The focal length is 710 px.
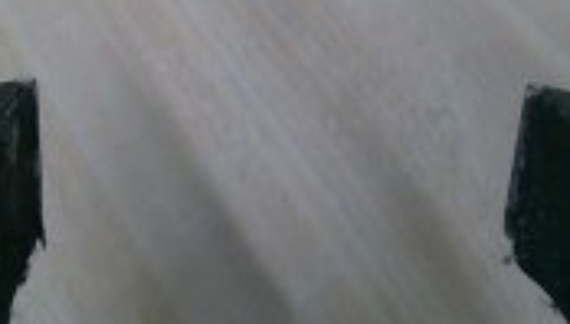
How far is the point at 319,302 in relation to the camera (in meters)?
0.128

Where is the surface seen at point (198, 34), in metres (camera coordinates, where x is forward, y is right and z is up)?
(0.137, -0.017, 0.025)

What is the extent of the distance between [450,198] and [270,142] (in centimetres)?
3.3

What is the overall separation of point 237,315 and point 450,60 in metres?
0.061

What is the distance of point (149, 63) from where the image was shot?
0.135 metres

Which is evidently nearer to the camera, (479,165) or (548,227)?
(548,227)

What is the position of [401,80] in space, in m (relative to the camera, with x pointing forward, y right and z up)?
(0.136, 0.021, 0.016)

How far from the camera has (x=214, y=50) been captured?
0.136 m

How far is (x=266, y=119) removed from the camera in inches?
5.26

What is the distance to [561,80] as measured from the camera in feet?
0.450

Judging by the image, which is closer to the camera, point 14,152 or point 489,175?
point 14,152

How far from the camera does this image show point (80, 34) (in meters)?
0.136

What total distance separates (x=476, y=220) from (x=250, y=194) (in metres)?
0.040

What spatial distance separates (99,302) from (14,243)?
4.4cm

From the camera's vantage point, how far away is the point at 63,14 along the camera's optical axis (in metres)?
0.137

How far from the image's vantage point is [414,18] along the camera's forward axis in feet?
0.455

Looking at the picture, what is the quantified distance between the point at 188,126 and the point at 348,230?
0.035m

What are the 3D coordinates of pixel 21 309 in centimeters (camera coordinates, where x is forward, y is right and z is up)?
(12.6, -4.7, -2.6)

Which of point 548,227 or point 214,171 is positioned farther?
point 214,171

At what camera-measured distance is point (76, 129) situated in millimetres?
132

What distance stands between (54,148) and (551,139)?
86mm
